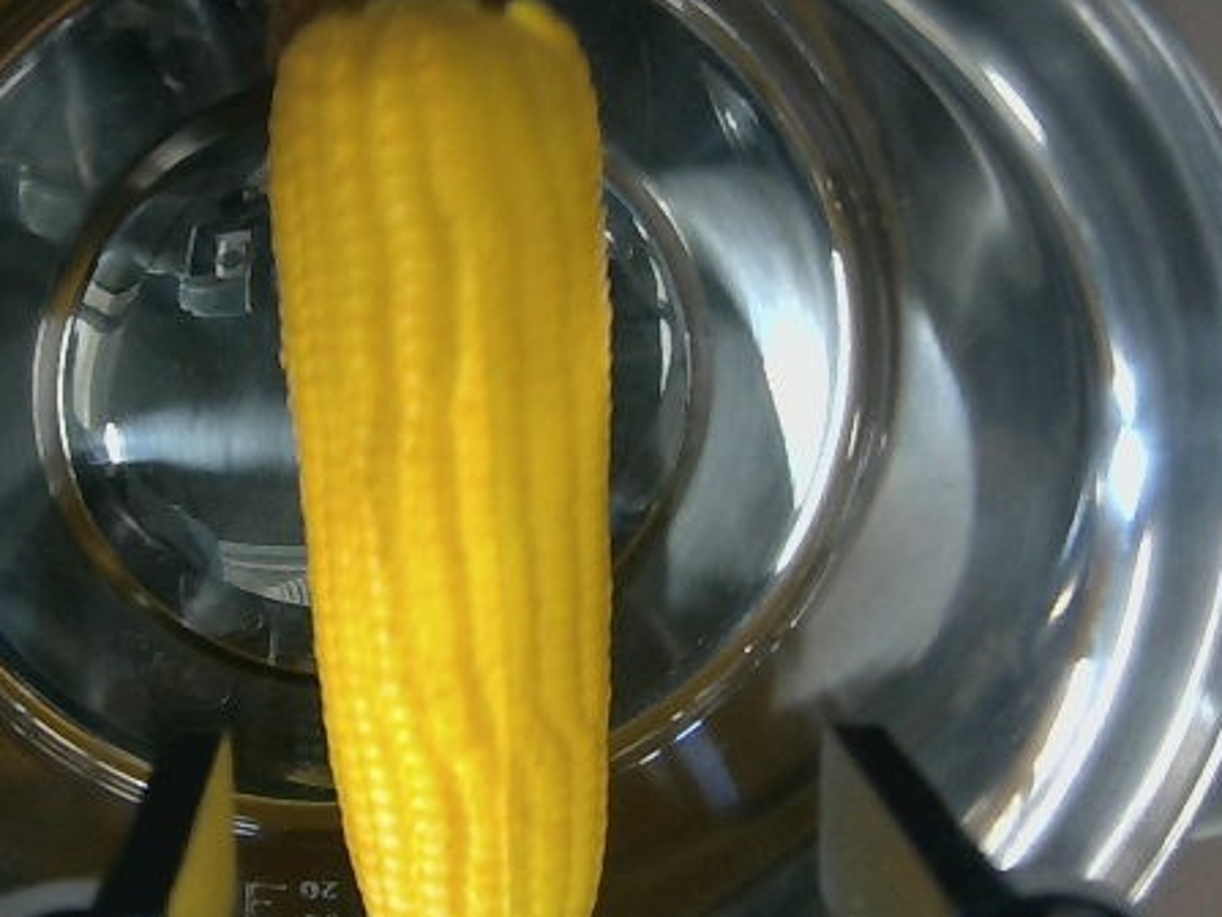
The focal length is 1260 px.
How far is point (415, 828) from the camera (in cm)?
19.6
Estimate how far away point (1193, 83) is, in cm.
15.0
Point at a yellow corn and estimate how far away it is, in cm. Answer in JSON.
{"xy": [435, 148], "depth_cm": 17.5}
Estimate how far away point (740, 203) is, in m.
0.24
